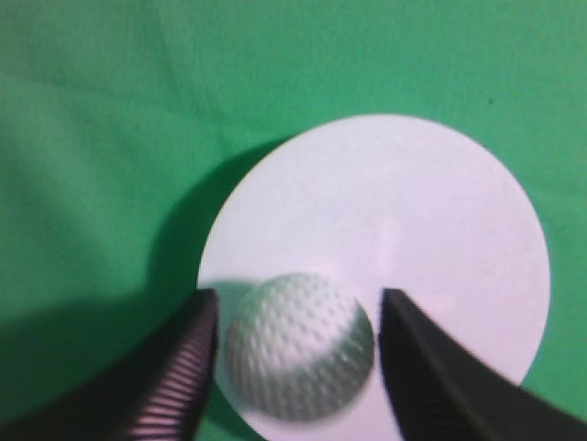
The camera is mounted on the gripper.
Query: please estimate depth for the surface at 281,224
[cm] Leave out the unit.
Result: 15.5
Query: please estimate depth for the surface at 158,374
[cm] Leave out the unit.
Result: 7.8
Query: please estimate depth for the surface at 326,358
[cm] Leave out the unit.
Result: 11.2
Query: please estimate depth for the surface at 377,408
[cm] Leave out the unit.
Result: 16.1
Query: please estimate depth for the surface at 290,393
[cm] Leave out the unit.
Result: 11.1
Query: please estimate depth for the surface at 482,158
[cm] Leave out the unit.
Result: 15.4
